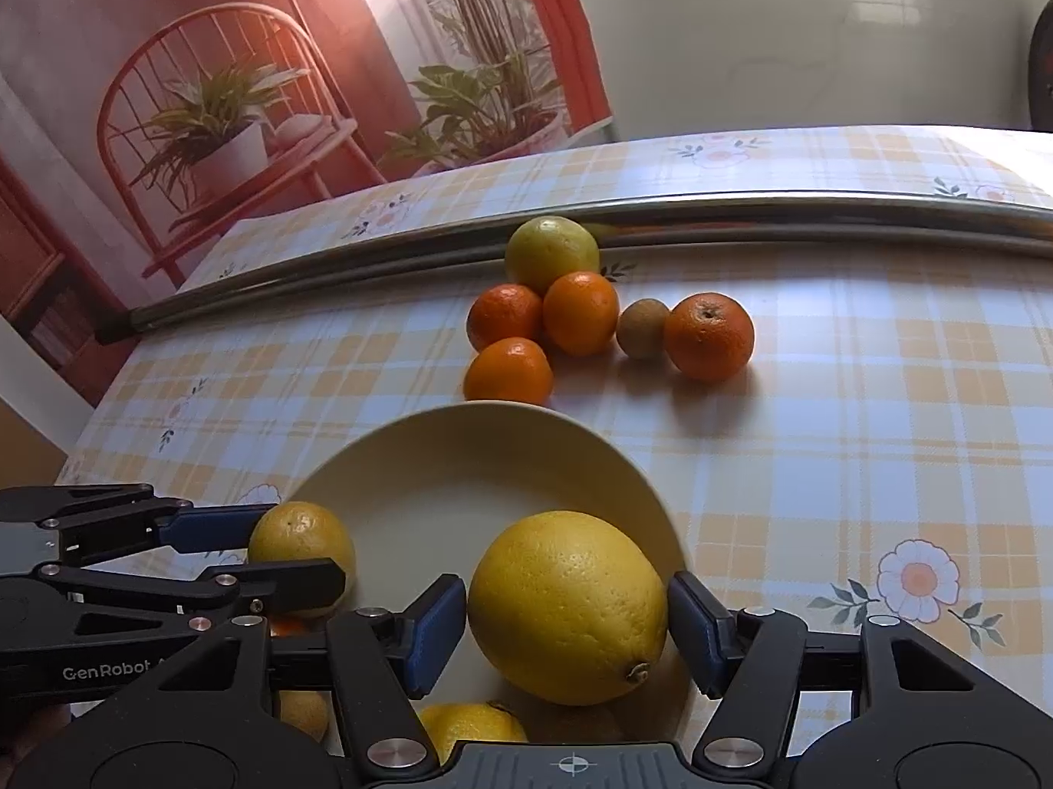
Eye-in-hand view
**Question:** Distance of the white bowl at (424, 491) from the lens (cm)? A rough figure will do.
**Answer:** 24

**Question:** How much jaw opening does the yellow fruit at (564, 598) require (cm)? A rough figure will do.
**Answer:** 5

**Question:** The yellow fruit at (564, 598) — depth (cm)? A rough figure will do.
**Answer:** 12

